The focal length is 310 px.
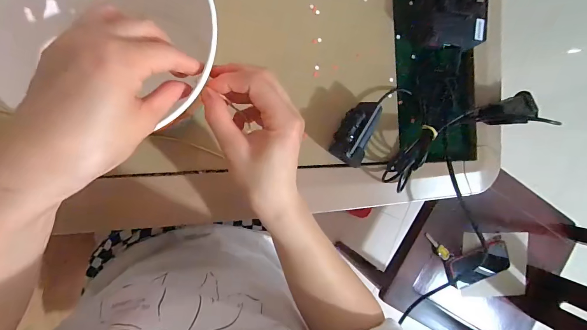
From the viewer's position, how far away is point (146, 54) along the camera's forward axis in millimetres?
178

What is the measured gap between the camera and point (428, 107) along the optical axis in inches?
15.32

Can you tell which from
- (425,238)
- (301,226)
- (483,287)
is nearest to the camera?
(301,226)

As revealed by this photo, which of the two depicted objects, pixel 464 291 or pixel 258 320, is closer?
pixel 258 320

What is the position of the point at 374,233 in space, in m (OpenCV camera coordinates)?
(0.321, 0.274, 1.213)

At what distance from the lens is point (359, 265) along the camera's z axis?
91.8 centimetres

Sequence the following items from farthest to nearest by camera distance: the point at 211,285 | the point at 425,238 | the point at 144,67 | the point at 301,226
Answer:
the point at 425,238, the point at 211,285, the point at 301,226, the point at 144,67

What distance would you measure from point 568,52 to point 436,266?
221.5cm

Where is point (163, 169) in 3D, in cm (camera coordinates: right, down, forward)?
(-14.8, 0.5, 34.8)

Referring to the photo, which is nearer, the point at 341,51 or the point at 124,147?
the point at 124,147

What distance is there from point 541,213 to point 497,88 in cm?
62.9

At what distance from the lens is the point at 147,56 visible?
0.585 feet

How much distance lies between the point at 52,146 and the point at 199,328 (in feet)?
0.657

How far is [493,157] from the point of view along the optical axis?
40.2 centimetres

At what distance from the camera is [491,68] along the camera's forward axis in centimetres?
40.3

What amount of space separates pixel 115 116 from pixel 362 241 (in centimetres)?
117.9

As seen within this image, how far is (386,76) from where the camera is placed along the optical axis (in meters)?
0.386

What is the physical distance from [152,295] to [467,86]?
0.435 meters

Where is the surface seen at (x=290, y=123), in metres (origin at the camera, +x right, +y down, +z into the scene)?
(-0.002, -0.031, 0.225)

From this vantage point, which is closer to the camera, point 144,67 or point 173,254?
point 144,67

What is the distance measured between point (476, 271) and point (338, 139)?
74.0cm

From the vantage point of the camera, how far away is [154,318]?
0.265m

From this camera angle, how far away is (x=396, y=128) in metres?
0.388
